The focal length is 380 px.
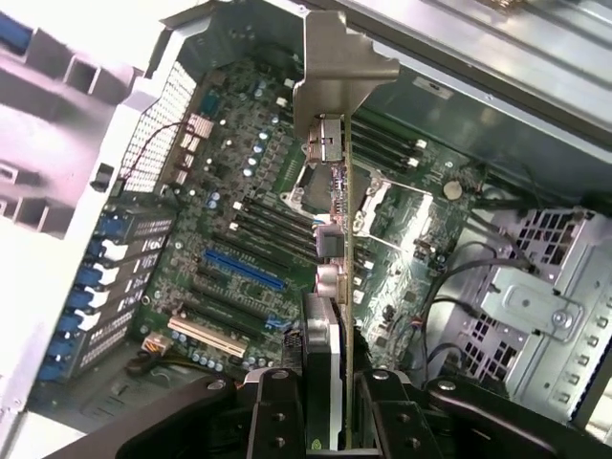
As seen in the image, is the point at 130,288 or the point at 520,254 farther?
the point at 520,254

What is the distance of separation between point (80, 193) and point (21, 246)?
0.094 metres

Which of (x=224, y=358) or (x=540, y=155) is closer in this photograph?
(x=540, y=155)

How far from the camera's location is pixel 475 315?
418mm

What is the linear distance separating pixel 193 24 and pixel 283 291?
260 millimetres

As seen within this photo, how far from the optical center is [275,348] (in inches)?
16.08

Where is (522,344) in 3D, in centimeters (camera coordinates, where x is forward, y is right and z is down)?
(33.6, 19.6, 10.0)

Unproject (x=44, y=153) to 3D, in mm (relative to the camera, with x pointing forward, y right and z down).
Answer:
(408, -286, -88)

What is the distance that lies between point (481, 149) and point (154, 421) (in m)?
0.364

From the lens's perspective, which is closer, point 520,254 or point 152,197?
point 152,197

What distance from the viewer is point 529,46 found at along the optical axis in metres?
0.414

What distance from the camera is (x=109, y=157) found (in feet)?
0.811

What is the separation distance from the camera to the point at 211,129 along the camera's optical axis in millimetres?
393

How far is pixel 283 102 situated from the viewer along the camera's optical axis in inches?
14.74

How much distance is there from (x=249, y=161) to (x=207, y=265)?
11.9cm

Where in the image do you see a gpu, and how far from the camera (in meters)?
(330, 143), 0.132 meters

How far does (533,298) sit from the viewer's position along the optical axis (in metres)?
0.328

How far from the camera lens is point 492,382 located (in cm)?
34.8
